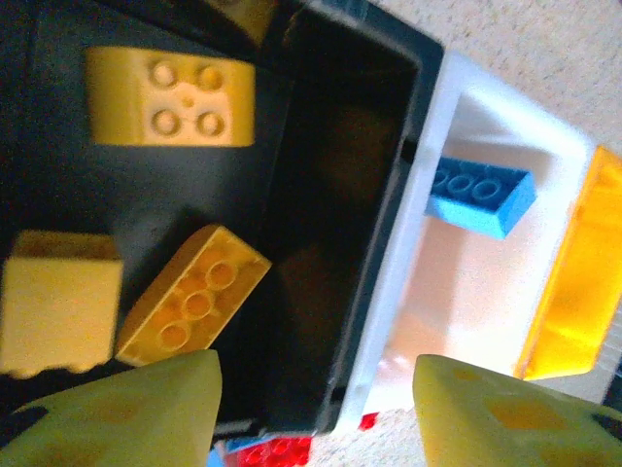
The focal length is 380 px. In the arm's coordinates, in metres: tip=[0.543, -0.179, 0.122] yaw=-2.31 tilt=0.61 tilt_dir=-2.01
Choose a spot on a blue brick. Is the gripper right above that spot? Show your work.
Blue brick: at (480, 195)
Spot straight below the gripper: (209, 267)
Gap right in the image ≈ 0.136 m
Gap up in the image ≈ 0.021 m
Image right, in the arm's axes = (cos(yaw), sin(yaw)) = (cos(-2.31), sin(-2.31)) = (-0.674, -0.739)
Image up, in the arm's axes = (-sin(yaw), cos(yaw)) = (0.739, -0.674)
Move = gap right * image right + gap up * image up = 0.136 * (-0.674, -0.739) + 0.021 * (0.739, -0.674) = (-0.076, -0.115) m
Target = tip + move = (0.543, -0.179) + (-0.076, -0.115) = (0.467, -0.294) m
Length of the move = sqrt((-0.076)^2 + (-0.115)^2) = 0.138 m
Lined up (within 0.02 m)? 0.138 >= 0.02, so no
